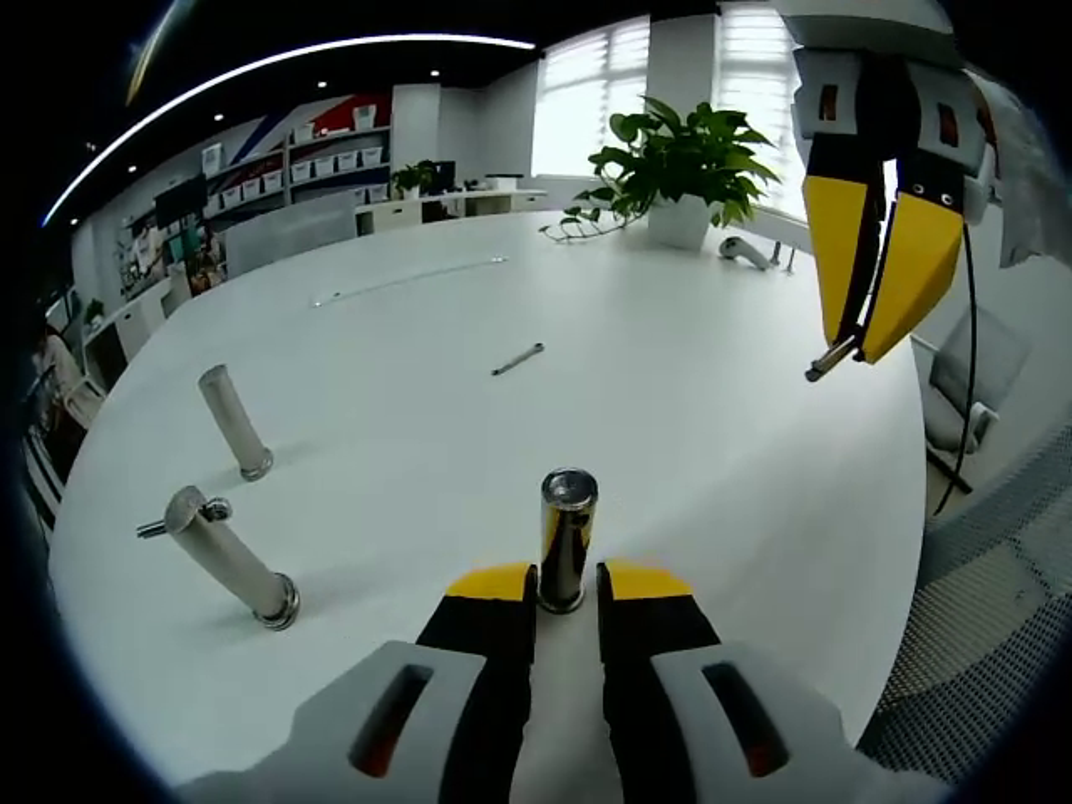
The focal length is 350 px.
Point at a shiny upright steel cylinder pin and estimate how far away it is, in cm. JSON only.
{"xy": [566, 511], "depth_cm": 8.1}
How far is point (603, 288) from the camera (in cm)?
40.0
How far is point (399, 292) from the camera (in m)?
0.377
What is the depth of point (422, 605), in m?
0.109
